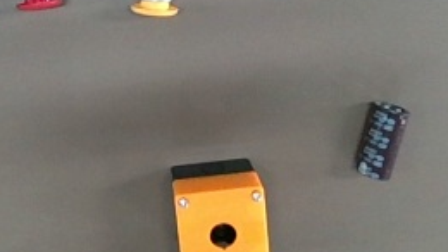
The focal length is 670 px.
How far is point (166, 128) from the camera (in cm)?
58.9
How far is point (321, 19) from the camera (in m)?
0.568
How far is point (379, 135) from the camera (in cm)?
56.7
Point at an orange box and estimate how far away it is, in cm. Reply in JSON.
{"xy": [219, 201], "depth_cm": 53.6}
